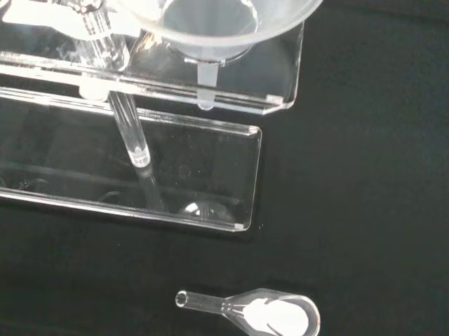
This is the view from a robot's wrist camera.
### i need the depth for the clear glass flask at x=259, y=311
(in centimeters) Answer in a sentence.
As far as I can tell, the clear glass flask at x=259, y=311 is 32cm from the camera.

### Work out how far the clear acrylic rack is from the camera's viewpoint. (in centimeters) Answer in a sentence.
From the lens, the clear acrylic rack is about 37cm away.

